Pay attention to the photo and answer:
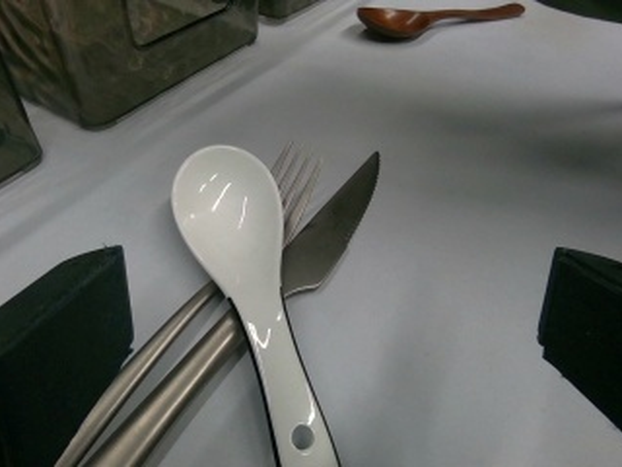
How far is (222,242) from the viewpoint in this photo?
15.6 cm

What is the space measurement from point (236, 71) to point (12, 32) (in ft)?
0.40

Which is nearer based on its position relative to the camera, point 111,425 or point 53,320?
point 53,320

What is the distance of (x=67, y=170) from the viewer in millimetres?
191

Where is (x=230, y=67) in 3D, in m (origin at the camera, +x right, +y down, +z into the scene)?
(-0.053, -0.108, 0.271)

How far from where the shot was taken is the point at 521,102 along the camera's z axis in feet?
0.93

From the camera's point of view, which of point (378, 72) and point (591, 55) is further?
point (591, 55)

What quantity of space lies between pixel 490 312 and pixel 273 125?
14.5cm

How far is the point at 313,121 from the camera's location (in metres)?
0.24

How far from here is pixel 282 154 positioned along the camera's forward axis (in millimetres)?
217

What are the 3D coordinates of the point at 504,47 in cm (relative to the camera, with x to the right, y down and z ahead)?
(15.6, -15.0, 34.3)

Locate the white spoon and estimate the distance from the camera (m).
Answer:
(240, 250), 0.155 m

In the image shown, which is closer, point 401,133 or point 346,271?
point 346,271

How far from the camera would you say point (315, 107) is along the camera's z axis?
0.25 meters

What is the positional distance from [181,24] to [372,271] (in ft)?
0.56

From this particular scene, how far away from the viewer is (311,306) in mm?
158

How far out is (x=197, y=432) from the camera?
0.12m
